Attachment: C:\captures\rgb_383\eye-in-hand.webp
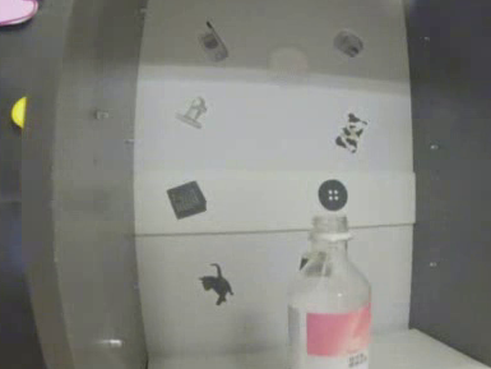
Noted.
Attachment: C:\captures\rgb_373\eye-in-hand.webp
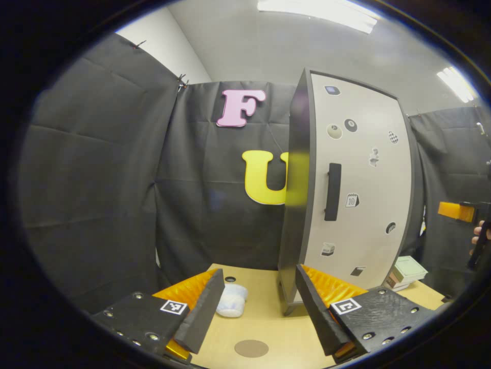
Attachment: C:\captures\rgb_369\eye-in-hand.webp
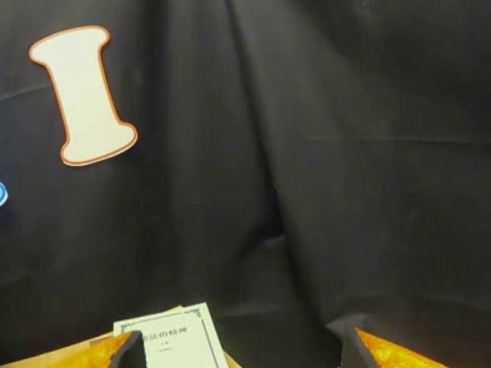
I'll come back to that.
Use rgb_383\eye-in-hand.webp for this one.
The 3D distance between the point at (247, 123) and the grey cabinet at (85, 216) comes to 30.5 cm.
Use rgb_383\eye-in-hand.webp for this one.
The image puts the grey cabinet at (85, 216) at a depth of 21.9 cm.
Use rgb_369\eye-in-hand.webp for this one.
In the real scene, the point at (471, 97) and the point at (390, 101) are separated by 15.1 cm, point to point.
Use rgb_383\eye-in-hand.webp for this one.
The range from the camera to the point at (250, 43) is 49.4 cm.
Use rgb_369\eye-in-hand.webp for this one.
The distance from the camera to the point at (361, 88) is 70.3 cm.
